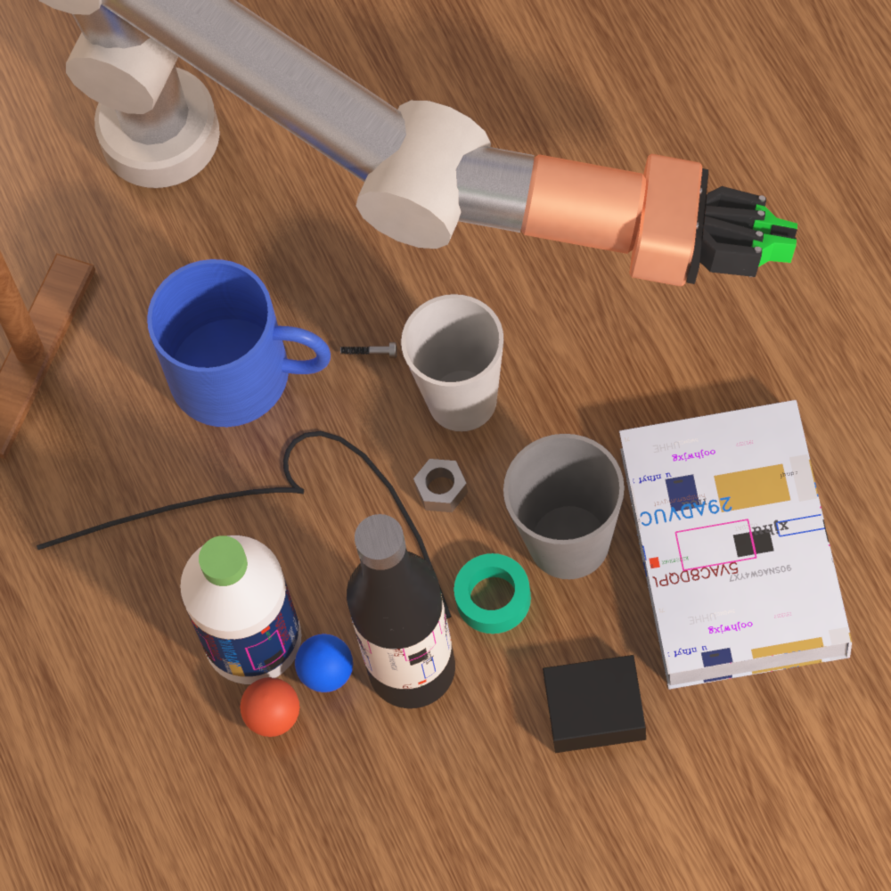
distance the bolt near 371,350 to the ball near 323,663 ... 0.25m
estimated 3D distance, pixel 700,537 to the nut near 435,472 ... 0.19m
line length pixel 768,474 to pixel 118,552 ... 0.45m
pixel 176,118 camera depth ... 2.16m
